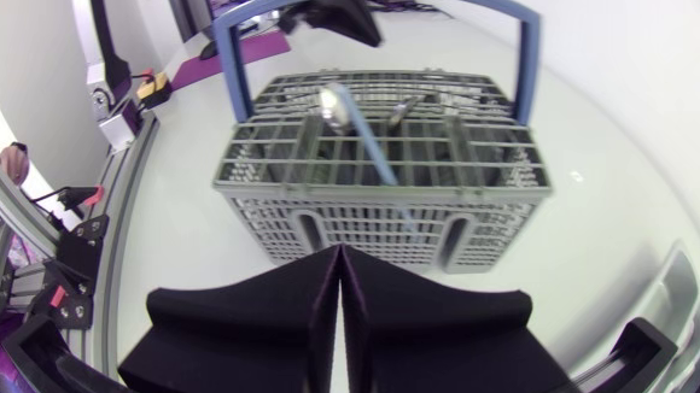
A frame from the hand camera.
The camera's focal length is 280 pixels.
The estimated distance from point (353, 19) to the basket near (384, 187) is 21.5 centimeters.
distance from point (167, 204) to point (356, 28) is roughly 33.1 centimeters
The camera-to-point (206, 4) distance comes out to 311.4 centimeters.
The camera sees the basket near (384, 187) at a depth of 15.0 centimeters.
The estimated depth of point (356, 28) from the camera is 26.5 centimeters.
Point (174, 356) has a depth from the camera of 3.3 centimeters.
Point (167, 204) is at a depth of 31.6 centimeters.
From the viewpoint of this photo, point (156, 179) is 35.2 centimeters away.
